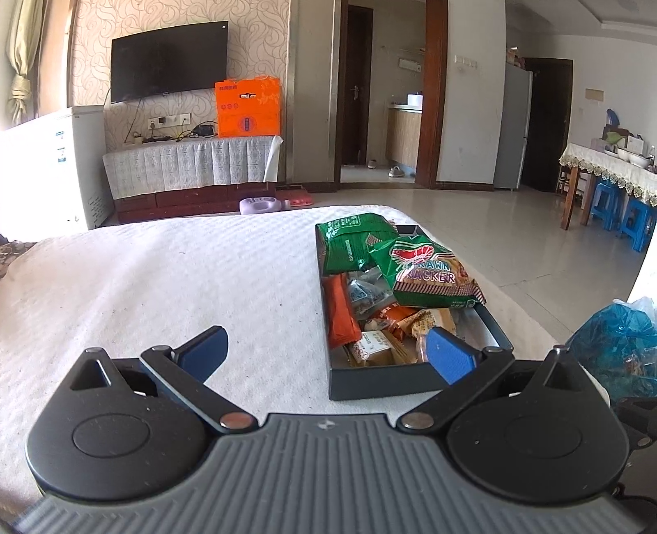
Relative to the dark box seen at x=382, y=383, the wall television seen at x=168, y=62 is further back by 1.43 m.
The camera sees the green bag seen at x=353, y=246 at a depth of 0.41 m.
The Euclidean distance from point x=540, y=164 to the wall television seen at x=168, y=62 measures 4.48 m.
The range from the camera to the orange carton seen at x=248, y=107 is 1.70 m.
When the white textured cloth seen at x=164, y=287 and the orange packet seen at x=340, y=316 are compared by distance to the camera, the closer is the orange packet.
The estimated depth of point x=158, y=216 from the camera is 1.86 m.
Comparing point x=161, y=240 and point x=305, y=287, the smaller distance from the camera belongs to point x=305, y=287.
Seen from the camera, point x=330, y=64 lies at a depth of 2.04 m.
